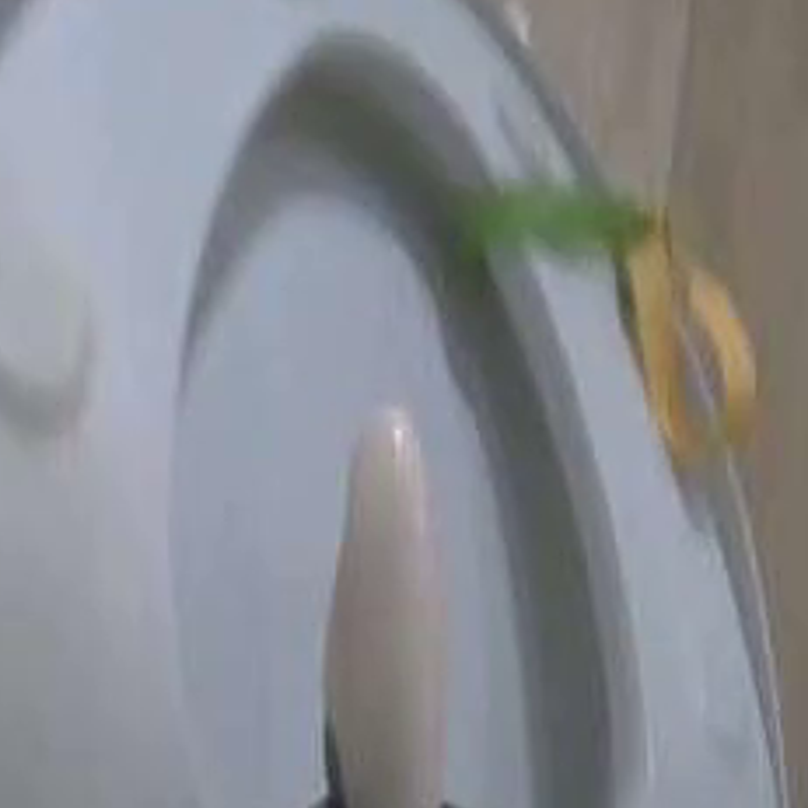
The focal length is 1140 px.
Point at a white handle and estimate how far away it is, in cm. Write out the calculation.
Pixel: (383, 662)
Edges: (327, 699), (442, 699)
Size in pixels = 442 - 327 = 115 px
Real size ≈ 2.0 cm
Distance from the camera = focal length · real size / size in pixels = 1140 · 2.0 / 115 = 19.8 cm
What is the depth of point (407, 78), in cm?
48.5
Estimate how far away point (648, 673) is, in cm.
43.3
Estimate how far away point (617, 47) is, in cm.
103.0
